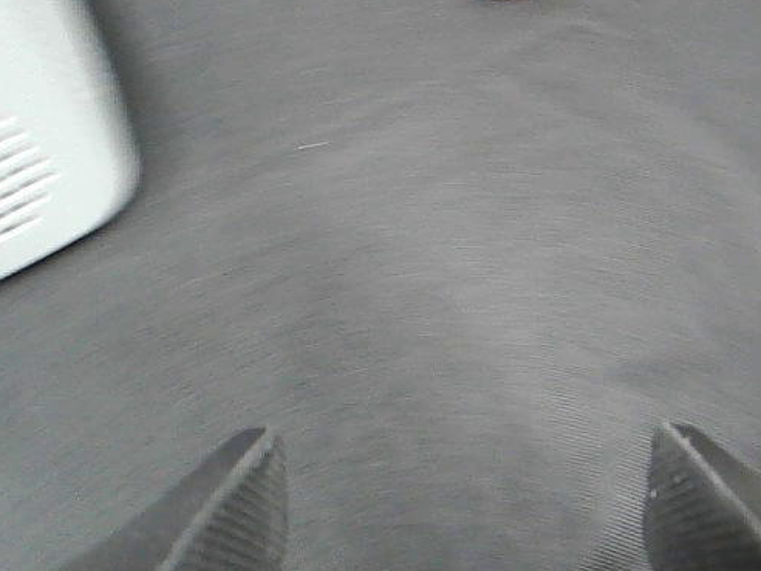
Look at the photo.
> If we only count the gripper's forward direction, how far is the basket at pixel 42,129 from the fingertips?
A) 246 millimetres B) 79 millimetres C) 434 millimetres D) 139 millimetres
A
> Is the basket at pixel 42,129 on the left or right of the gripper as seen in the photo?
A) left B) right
A
